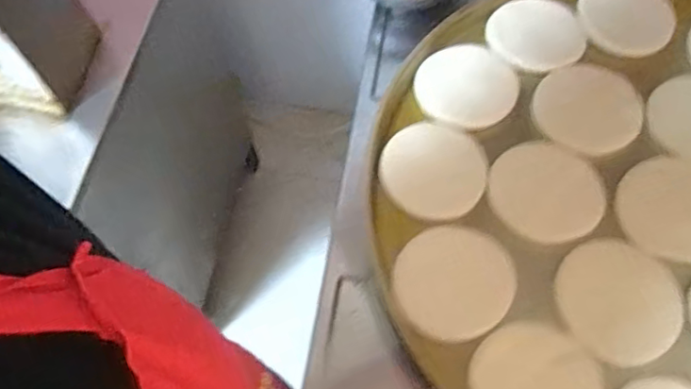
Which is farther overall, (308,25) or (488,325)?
(308,25)

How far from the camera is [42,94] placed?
74.2 cm

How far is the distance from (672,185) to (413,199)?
0.295 metres

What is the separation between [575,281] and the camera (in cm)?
62.1

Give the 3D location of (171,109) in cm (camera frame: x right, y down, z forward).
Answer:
(-43.6, -21.3, 149.7)

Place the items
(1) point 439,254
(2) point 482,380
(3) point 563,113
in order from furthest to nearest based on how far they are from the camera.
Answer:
(3) point 563,113 > (1) point 439,254 > (2) point 482,380

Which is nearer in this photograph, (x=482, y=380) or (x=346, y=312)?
(x=482, y=380)

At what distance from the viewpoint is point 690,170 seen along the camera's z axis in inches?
26.64

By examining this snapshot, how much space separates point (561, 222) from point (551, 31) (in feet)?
0.897

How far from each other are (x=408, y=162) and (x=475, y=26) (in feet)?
0.746

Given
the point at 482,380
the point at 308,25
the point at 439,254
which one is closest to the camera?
the point at 482,380

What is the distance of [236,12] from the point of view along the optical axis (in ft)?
4.497

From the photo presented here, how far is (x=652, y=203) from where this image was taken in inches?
25.86

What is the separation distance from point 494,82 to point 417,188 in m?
0.178

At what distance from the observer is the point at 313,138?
1.524m

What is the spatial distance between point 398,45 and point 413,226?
37.1 centimetres

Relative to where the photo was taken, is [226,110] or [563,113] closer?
[563,113]

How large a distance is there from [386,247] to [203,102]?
96.1 centimetres

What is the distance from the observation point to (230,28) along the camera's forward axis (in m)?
1.397

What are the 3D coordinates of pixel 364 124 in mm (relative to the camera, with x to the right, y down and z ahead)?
(25, -93, 790)

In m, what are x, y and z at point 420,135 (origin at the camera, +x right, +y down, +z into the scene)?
(0.092, -0.072, 0.720)

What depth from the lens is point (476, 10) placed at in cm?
79.2

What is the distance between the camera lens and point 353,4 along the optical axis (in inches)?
52.23
